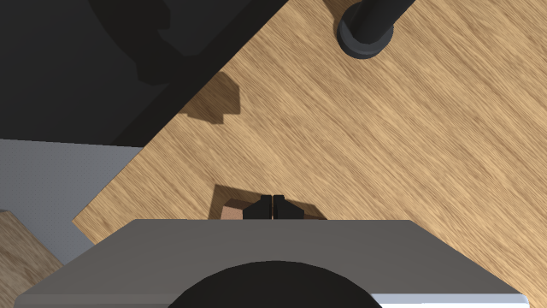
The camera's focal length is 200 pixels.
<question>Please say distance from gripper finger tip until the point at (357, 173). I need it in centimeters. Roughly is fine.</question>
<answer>24</answer>
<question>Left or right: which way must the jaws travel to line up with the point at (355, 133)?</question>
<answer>right</answer>
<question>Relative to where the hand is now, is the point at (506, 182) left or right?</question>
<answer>right</answer>
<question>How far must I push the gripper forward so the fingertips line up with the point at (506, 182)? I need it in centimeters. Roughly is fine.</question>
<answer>18</answer>
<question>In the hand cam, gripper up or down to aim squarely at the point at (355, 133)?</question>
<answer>up</answer>
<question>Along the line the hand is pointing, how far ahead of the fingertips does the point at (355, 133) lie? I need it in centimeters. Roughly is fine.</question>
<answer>20</answer>
